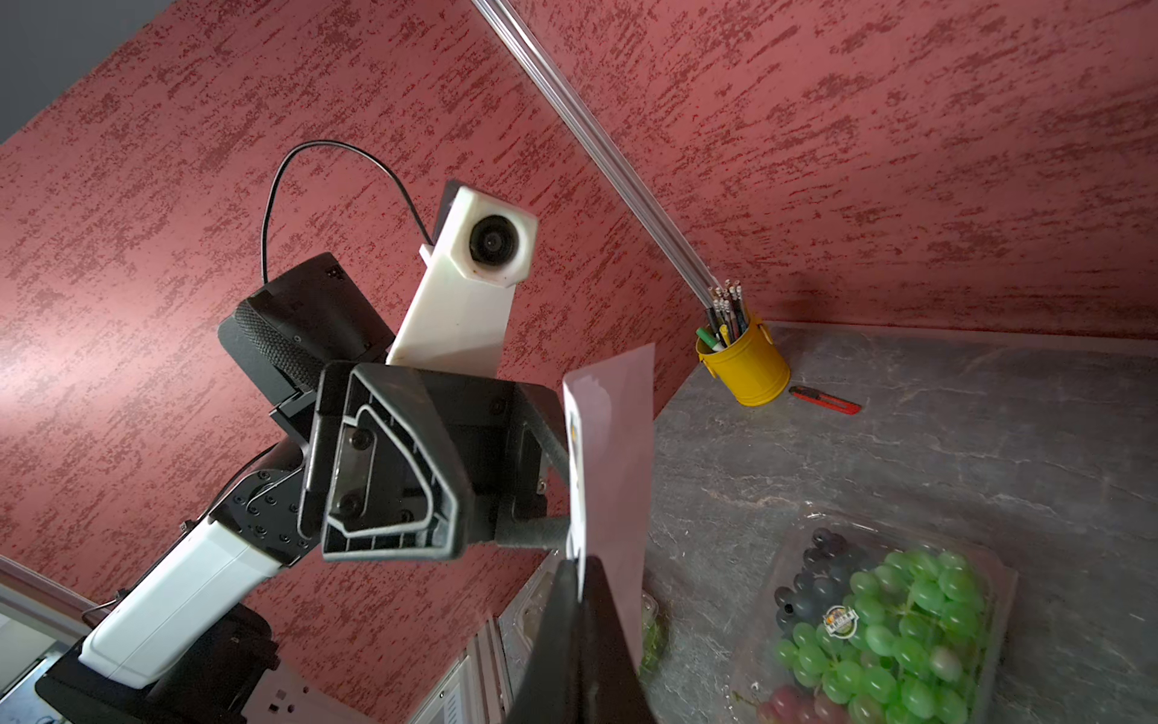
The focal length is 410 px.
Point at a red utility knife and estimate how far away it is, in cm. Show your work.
Pixel: (824, 400)
Endpoints: (789, 387), (859, 412)
Apparent span = √((859 − 789)² + (412 − 387)²) = 74 px
Actual span ≈ 9.7 cm
Depth = focal length × actual span / apparent span = 410 × 9.7 / 74 = 53.7 cm
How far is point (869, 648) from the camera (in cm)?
29.3
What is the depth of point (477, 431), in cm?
18.3
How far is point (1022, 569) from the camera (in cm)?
32.1
